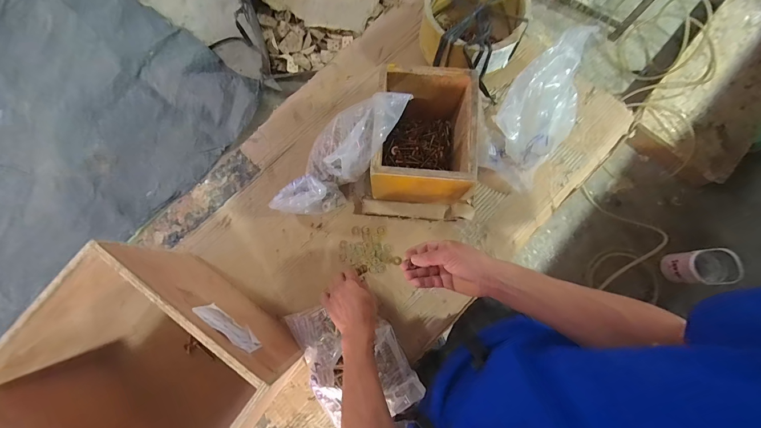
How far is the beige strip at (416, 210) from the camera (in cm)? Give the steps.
Endpoints: (361, 207), (474, 211)
Actual size ≈ 24.1 cm
Size in pixels = √((474 − 361)² + (211 − 207)²) = 113 px
Focal length ≈ 320 px
Depth = focal length × actual size / size in pixels = 320 × 24.1 / 113 = 68.2 cm
